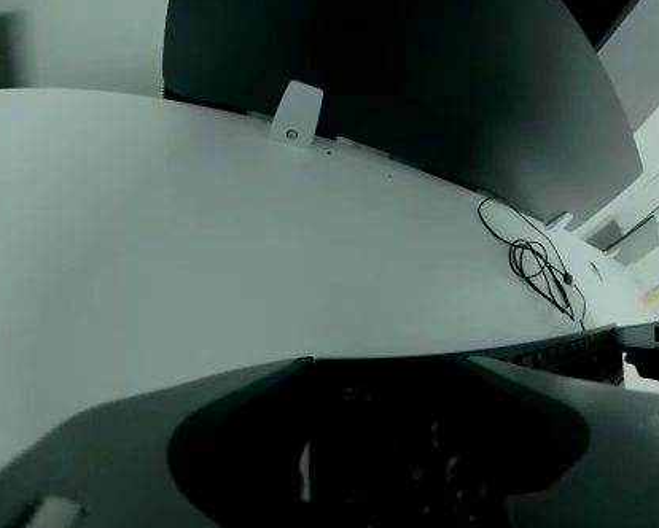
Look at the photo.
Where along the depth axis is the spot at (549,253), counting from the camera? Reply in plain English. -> The spot at (549,253) appears at a camera distance of 12.4 inches.
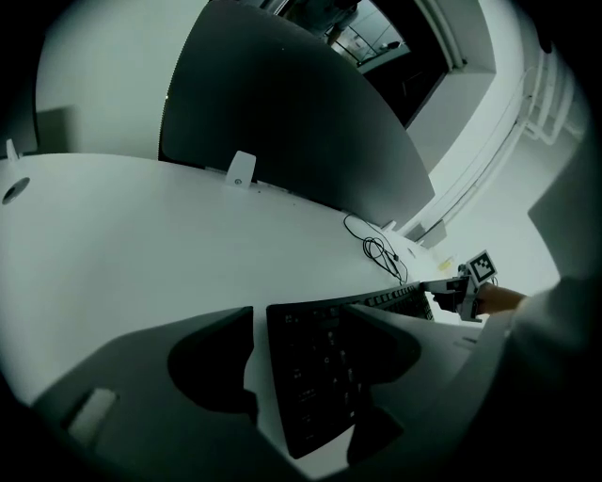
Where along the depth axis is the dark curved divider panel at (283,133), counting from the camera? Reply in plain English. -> The dark curved divider panel at (283,133) appears at a camera distance of 7.4 inches.
